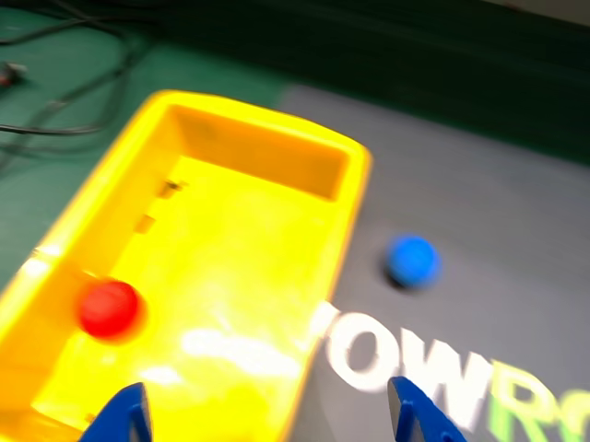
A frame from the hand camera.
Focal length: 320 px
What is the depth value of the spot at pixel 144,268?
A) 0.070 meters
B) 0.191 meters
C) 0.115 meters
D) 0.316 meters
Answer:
B)
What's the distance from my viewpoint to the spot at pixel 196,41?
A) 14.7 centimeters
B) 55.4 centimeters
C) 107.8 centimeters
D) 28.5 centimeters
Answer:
D)
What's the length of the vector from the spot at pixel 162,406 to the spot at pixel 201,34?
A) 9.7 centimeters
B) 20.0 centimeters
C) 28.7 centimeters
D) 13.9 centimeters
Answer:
C)
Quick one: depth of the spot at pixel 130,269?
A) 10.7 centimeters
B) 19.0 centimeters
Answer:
B)
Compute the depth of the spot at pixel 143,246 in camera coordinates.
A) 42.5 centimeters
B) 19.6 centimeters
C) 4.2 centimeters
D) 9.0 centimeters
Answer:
B)
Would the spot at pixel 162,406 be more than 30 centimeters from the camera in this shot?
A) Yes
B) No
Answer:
B)
